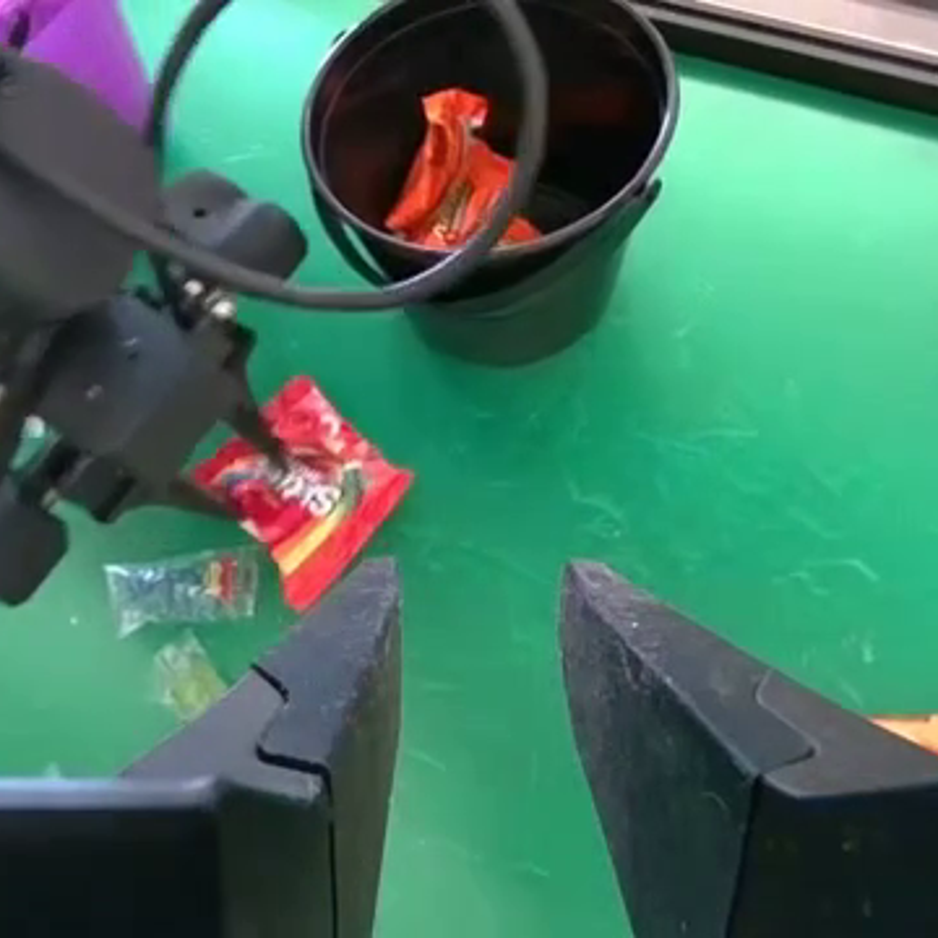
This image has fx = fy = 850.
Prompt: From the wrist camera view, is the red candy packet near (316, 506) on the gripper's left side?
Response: Yep.

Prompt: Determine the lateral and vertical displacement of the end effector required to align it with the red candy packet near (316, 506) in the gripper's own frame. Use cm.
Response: You'd move 5.6 cm left and 9.7 cm down.

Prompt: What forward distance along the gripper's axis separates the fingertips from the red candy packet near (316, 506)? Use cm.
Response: I'd say 25.4 cm.

